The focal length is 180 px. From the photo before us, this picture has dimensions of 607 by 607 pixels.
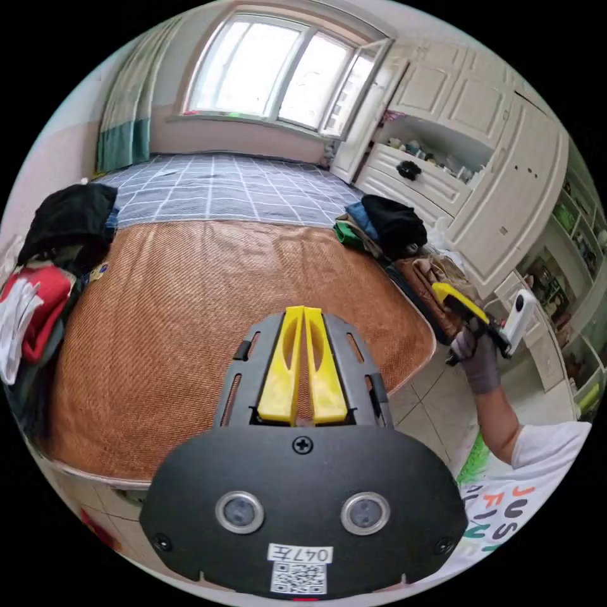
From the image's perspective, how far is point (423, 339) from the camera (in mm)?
1132

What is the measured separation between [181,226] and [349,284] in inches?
50.39

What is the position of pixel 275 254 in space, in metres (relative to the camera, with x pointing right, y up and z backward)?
(-0.195, 0.363, -1.146)

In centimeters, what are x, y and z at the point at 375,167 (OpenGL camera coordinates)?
(145.1, 291.2, -280.4)

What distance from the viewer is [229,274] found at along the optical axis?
903 mm

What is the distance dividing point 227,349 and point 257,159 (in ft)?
14.636

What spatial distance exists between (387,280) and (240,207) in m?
1.491

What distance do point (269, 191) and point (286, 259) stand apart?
147.0 cm

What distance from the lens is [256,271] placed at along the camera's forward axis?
3.236 ft

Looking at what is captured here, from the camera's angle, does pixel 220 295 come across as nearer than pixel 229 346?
No

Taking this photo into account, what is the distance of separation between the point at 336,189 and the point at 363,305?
10.244 feet

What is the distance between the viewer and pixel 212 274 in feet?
2.809

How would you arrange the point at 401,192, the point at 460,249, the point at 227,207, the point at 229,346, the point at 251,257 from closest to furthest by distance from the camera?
the point at 229,346
the point at 251,257
the point at 227,207
the point at 460,249
the point at 401,192

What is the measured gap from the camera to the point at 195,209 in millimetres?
1204

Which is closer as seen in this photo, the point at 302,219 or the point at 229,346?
the point at 229,346

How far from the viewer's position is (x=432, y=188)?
6.839 ft

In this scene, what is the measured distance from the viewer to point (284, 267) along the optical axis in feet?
3.578

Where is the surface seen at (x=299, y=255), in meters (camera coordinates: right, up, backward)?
(-0.041, 0.380, -1.225)

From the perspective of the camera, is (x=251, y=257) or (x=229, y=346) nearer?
(x=229, y=346)

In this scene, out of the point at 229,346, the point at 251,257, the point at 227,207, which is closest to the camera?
the point at 229,346

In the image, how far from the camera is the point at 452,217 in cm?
196.5

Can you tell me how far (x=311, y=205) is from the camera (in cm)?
203.5

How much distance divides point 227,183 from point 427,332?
2703 millimetres
